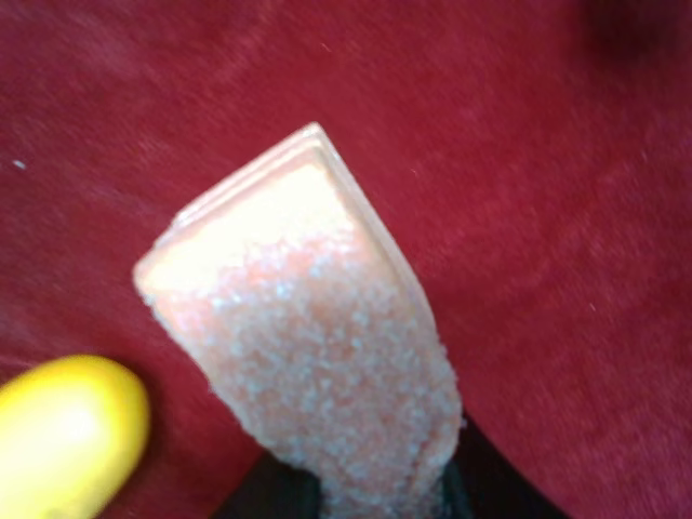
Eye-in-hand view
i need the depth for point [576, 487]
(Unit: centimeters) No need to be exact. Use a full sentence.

In this image, the depth of point [576, 487] is roughly 31 cm.

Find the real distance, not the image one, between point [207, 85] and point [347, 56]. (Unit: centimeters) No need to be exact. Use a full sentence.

The distance of point [207, 85] from point [347, 56] is about 5 cm.

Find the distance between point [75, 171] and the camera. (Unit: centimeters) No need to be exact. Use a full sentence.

Point [75, 171] has a depth from the camera of 23 cm.

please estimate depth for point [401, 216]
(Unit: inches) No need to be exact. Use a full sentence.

Point [401, 216] has a depth from the camera of 10 in.

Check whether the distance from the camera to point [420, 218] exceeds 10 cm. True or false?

true

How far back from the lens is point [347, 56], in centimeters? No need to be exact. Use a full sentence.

Point [347, 56] lies at roughly 22 cm from the camera.

